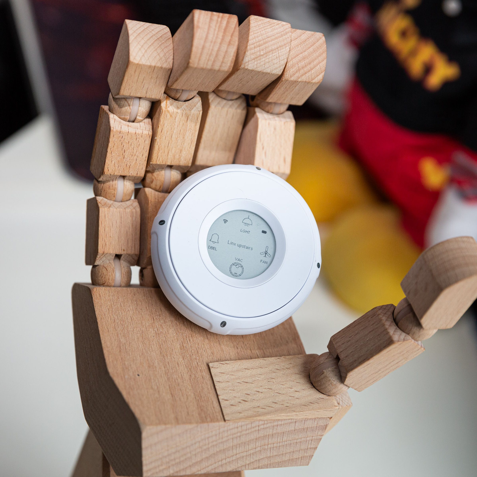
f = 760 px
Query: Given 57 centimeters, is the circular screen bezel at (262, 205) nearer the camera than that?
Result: yep
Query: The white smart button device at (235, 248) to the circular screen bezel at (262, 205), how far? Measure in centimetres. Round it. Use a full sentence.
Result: The distance from the white smart button device at (235, 248) to the circular screen bezel at (262, 205) is 2 centimeters.
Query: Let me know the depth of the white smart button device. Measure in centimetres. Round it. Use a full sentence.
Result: Measured from the camera, the white smart button device is 30 centimeters away.
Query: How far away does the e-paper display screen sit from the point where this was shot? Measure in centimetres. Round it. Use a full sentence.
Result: The distance between the camera and the e-paper display screen comes out to 30 centimeters.
